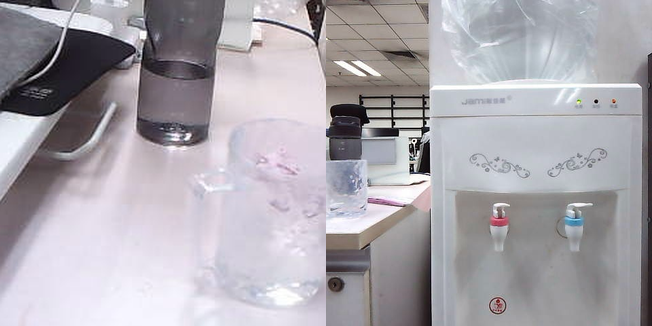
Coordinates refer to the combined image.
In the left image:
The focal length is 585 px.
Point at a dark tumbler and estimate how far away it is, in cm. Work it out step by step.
Position in the image: (180, 39)
Opposite edges: (146, 31), (217, 43)
Size in pixels = sqrt((217 - 146)^2 + (43 - 31)^2) = 72 px
Physical size: about 6.4 cm
Distance from the camera = focal length * physical size / size in pixels = 585 * 6.4 / 72 = 52.0 cm
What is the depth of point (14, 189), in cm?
45.4
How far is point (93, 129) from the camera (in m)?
0.562
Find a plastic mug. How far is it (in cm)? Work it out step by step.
Position in the image: (279, 211)
Opposite edges: (240, 299), (287, 120)
Size in pixels = sqrt((287 - 240)^2 + (299 - 120)^2) = 185 px
Physical size: about 11.9 cm
Distance from the camera = focal length * physical size / size in pixels = 585 * 11.9 / 185 = 37.6 cm
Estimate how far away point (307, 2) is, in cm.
117.6
